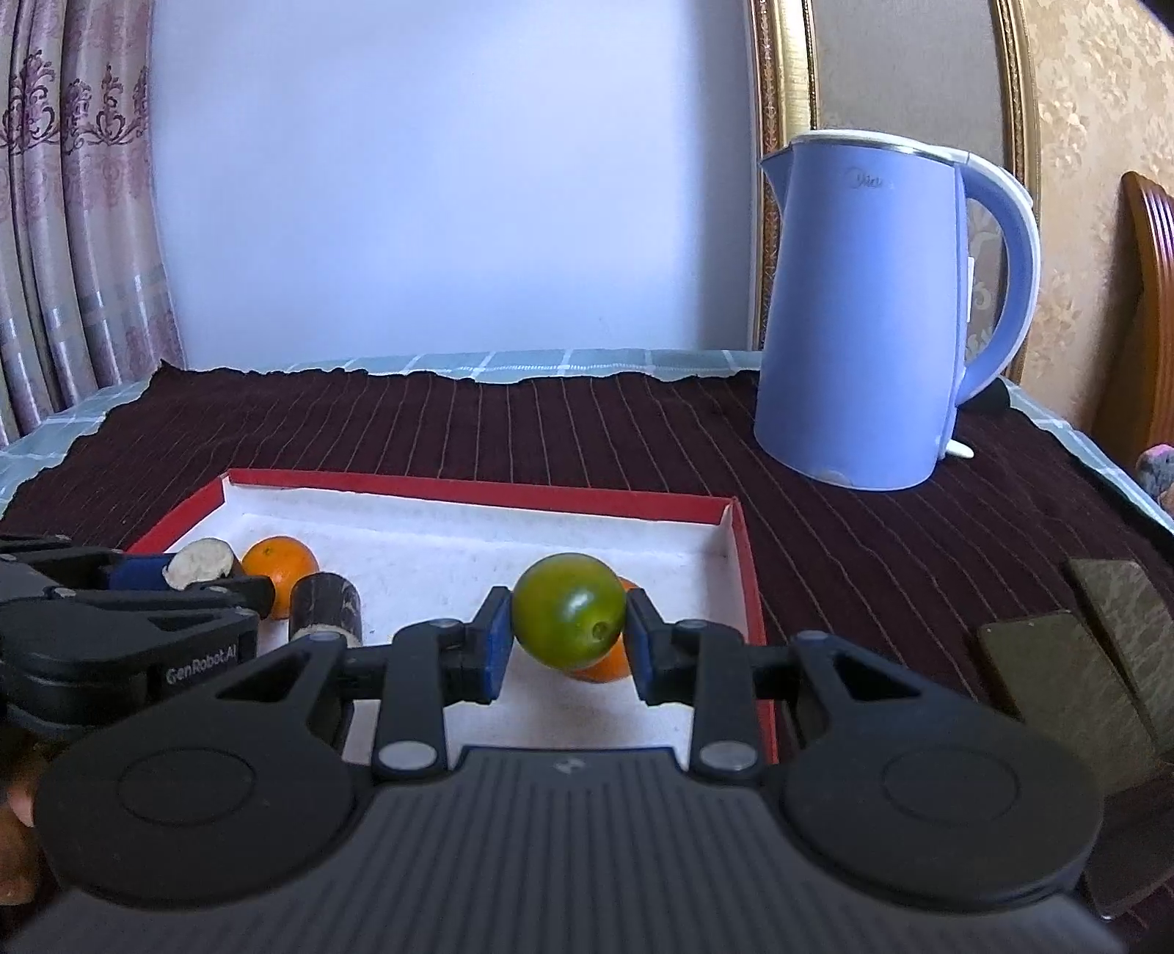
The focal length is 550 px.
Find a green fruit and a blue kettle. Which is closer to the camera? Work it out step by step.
Green fruit: pixel (569, 601), depth: about 12.9 cm
Blue kettle: pixel (866, 379), depth: about 30.8 cm
Depths: 12.9 < 30.8
Answer: green fruit
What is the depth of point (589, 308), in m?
0.82
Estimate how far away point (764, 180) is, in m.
0.57
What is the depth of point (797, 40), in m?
0.47
